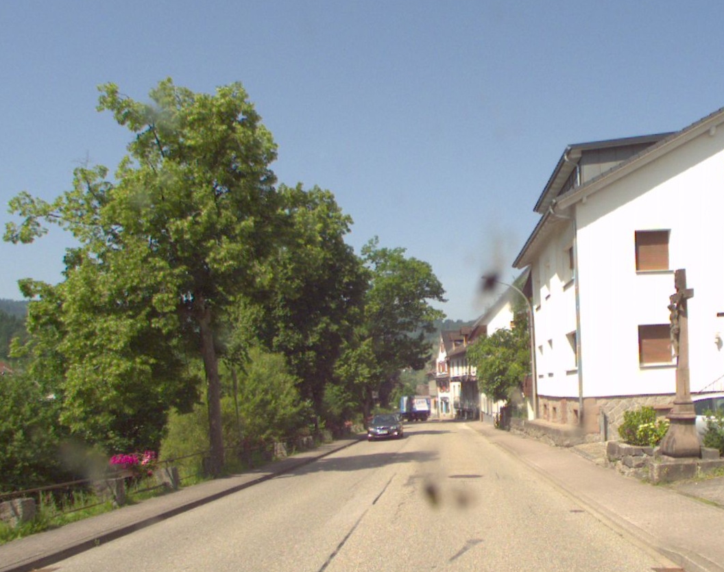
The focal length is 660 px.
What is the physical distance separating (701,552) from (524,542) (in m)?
2.02

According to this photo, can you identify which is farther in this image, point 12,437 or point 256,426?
point 12,437

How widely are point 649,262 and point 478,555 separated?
16770 millimetres

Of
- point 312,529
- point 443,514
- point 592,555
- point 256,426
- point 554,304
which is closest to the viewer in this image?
point 592,555

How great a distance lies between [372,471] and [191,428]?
30.0 feet

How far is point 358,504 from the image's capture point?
35.5 feet

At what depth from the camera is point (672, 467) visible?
11.1 m

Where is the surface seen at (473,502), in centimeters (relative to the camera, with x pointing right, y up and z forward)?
(187, -357, 1063)

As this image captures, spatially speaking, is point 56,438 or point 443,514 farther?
point 56,438

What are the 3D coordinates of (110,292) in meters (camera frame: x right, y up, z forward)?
(-5.74, -0.27, 16.63)

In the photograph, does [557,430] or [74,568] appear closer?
[74,568]

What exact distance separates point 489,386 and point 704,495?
91.8ft

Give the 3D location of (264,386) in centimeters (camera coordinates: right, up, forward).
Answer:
(-376, -394, 2674)

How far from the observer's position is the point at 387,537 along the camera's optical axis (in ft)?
25.5

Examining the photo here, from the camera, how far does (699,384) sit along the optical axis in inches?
779

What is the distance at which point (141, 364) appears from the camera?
15.8m

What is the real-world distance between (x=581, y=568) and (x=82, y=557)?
604cm

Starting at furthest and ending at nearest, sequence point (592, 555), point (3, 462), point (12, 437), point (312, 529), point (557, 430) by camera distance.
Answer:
point (12, 437), point (3, 462), point (557, 430), point (312, 529), point (592, 555)

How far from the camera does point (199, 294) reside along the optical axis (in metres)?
18.9

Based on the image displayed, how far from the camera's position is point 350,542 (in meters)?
7.63

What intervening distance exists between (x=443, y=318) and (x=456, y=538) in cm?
5362

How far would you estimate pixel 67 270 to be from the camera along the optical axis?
19.3 metres

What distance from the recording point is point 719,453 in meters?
11.5
